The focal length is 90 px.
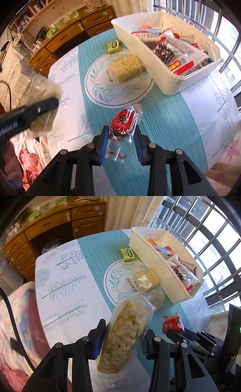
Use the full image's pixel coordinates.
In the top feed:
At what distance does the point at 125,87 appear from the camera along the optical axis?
219 millimetres

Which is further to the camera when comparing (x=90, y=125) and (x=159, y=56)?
(x=90, y=125)

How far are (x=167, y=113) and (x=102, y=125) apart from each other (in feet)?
0.478

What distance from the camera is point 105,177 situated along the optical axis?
6.31 inches

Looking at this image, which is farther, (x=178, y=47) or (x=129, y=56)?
(x=129, y=56)

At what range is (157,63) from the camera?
0.130 meters

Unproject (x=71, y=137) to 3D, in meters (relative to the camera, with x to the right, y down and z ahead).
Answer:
(-0.135, 0.091, 0.212)

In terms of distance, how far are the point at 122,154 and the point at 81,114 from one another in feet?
0.557

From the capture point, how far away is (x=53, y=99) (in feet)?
0.357

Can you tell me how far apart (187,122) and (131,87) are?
15.4cm

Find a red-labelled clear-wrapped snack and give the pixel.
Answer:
[124, 123]

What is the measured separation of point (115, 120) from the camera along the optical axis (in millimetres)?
112

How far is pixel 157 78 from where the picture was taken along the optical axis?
0.561 feet

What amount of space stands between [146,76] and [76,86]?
0.210m

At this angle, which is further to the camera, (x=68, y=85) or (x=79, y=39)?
(x=79, y=39)

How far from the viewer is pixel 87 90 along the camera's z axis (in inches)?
9.71

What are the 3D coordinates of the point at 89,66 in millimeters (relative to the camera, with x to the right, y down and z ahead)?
(-106, -127, 280)

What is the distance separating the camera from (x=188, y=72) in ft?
0.425
